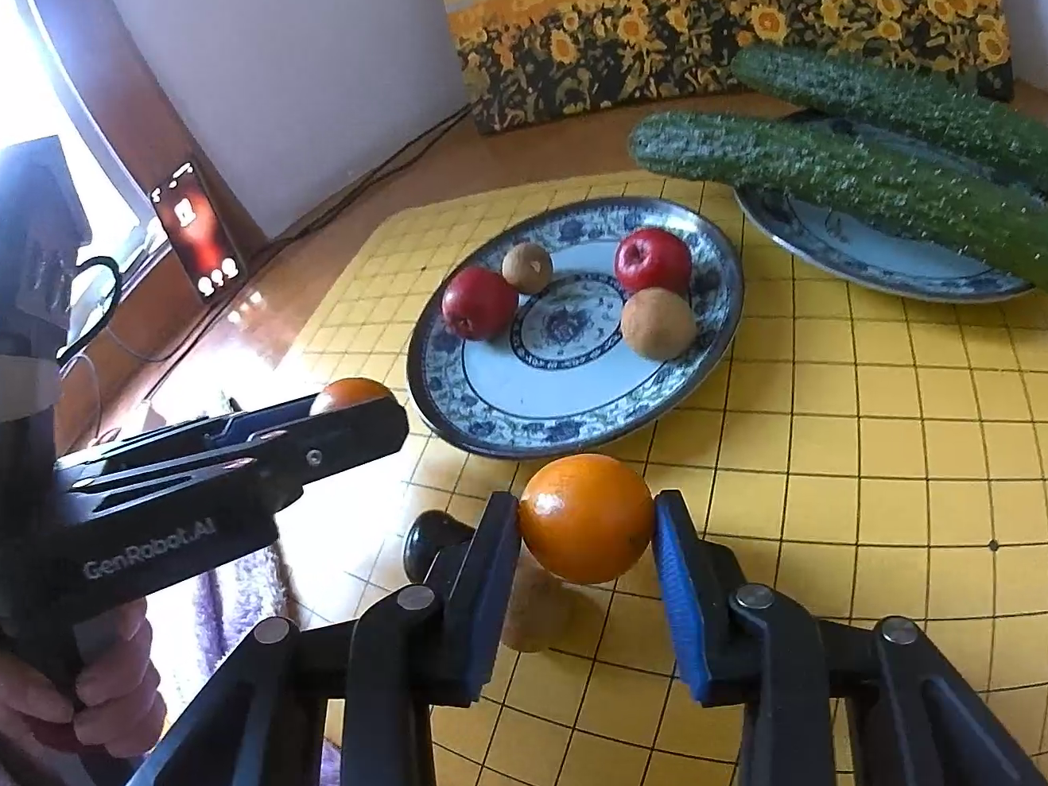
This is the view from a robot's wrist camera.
Would the gripper, opening to 7 cm, be wide enough for the orange at (x=585, y=513)? Return JSON.
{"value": true}

Considering the gripper fingers open to 1 cm, is the yellowish fruit at (x=660, y=327) too wide to fit between them? Return JSON.
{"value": true}

Answer up or down. In the frame, which way is the yellowish fruit at (x=660, y=327) from the orange at (x=585, y=513)? Return JSON.
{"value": "up"}

Taking the blue-patterned plate at (x=558, y=385) as the starting point, is the orange at (x=585, y=513) up or down in the frame? Return JSON.
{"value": "down"}

With respect to the camera, is the orange at (x=585, y=513) moved farther or closer when it's brought to the blue-patterned plate at (x=558, y=385)? Return JSON.
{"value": "farther"}

The orange at (x=585, y=513) stays put; to reach it, must the yellowish fruit at (x=660, y=327) move farther from the camera or closer to it? Return JSON.
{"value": "closer"}

